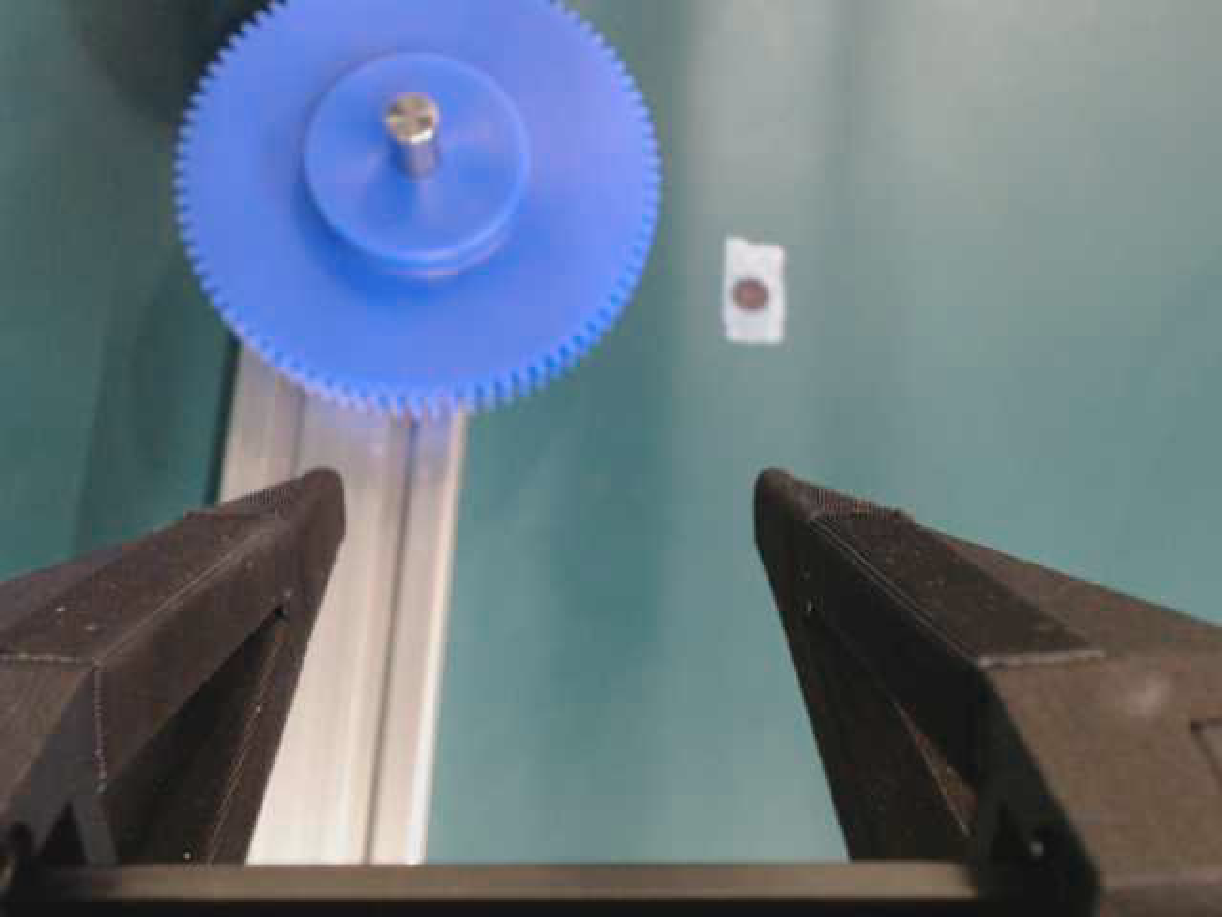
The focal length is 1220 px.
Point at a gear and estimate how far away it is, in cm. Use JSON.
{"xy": [422, 180], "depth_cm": 29.5}
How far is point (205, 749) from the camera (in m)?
0.131
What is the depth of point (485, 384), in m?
0.296
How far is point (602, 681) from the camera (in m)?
0.330
